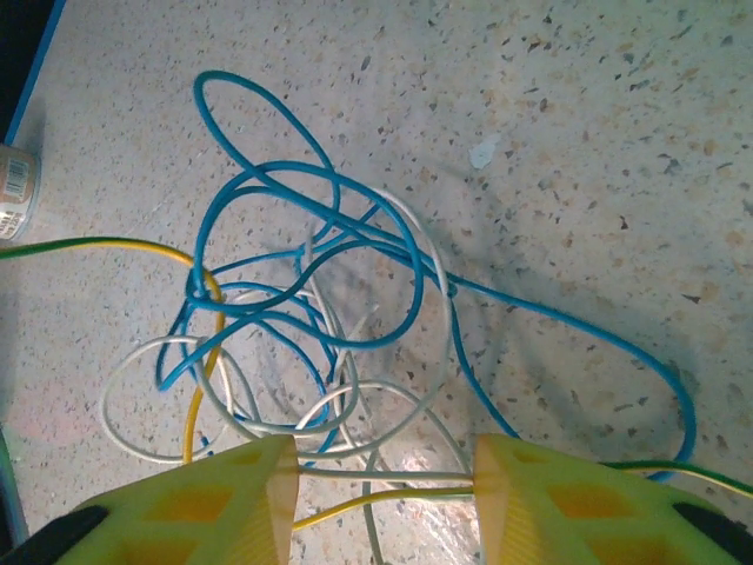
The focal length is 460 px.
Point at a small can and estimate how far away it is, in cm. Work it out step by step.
Position in the image: (19, 165)
Endpoints: (20, 150), (20, 234)
Span in pixels = 234 - 150 = 84 px
Physical span ≈ 6.5 cm
Distance = focal length * physical span / span in pixels = 460 * 6.5 / 84 = 35.6 cm
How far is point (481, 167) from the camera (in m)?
0.128
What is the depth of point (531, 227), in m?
0.117
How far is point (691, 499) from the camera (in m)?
0.064
